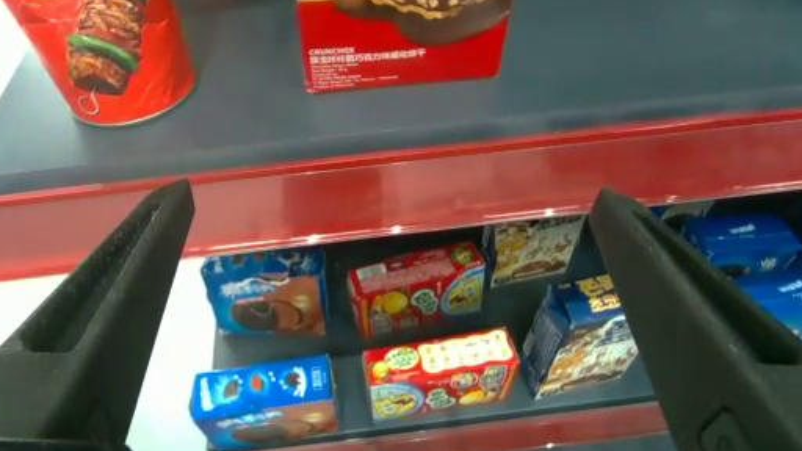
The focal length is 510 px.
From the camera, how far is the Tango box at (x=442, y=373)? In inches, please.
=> ~19.4 inches
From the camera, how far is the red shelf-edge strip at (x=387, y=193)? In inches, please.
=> ~9.3 inches
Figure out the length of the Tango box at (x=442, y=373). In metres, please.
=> ~0.144 metres
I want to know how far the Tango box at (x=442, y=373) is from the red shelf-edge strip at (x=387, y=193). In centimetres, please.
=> ~30.6 centimetres
